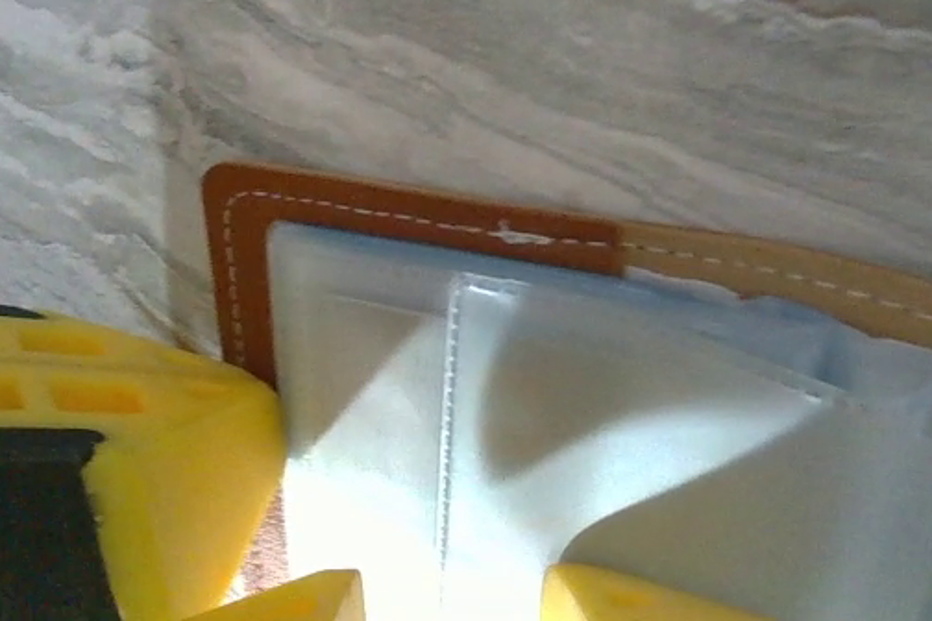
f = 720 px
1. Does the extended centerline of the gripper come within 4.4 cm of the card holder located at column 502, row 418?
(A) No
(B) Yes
B
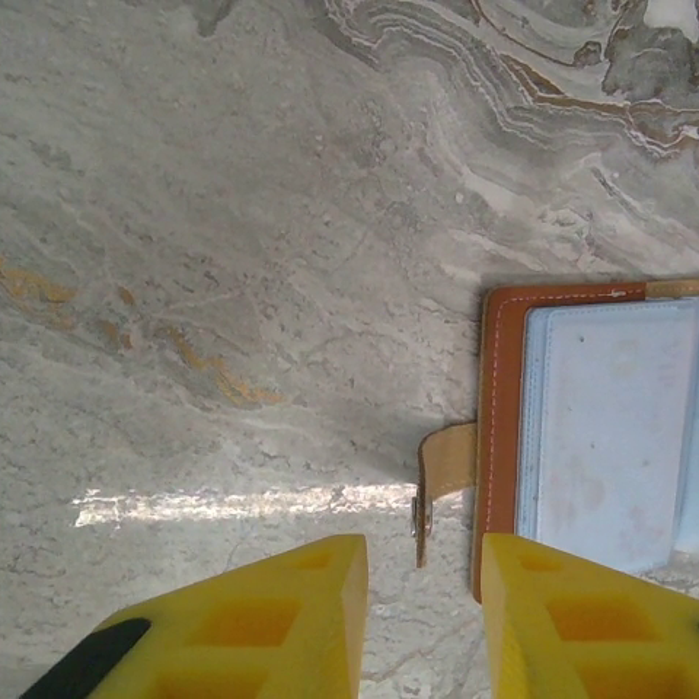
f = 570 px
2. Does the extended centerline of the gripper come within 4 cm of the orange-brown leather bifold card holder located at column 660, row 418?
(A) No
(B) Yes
A
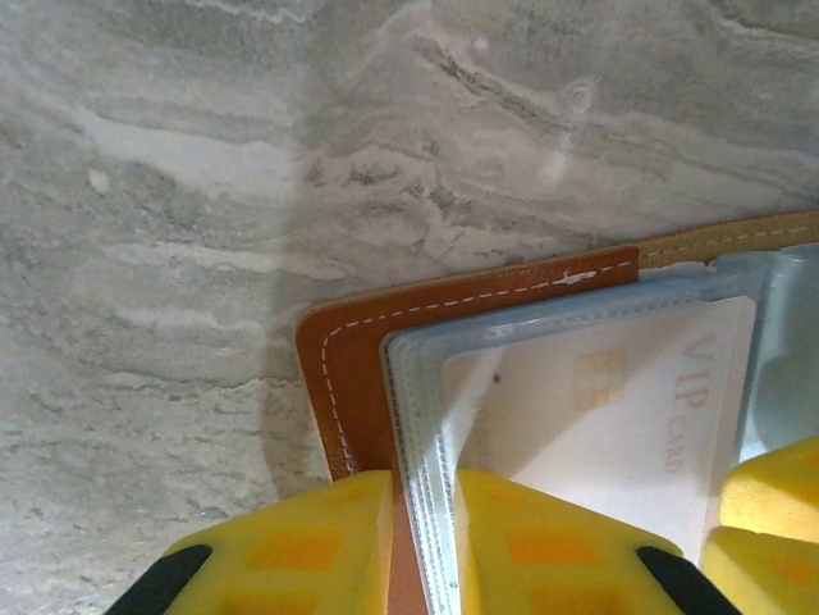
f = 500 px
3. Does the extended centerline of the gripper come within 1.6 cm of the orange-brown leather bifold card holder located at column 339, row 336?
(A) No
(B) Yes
A
